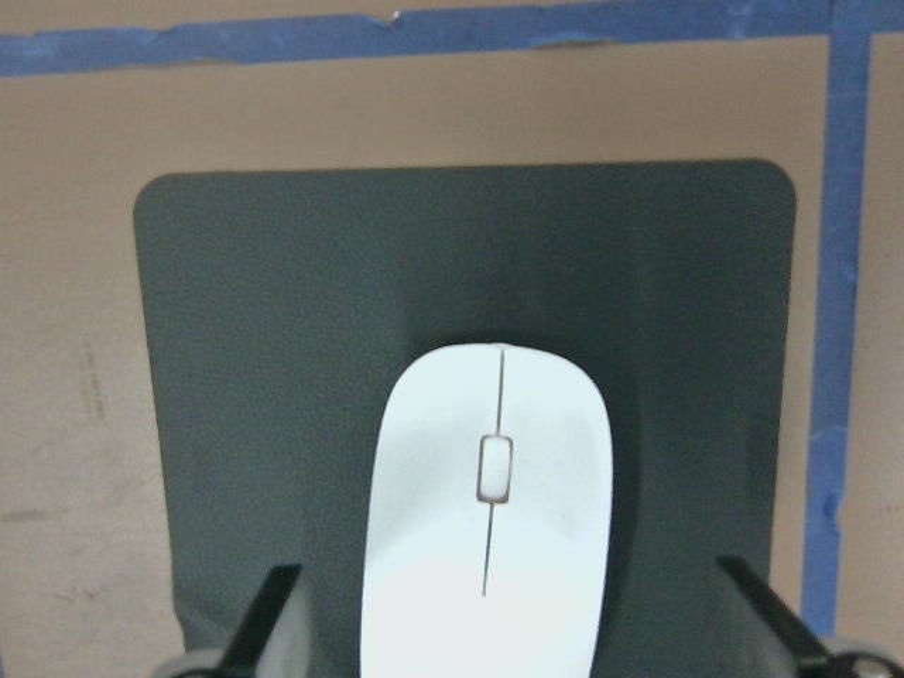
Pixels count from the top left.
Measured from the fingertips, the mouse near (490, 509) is 0.018 m away.
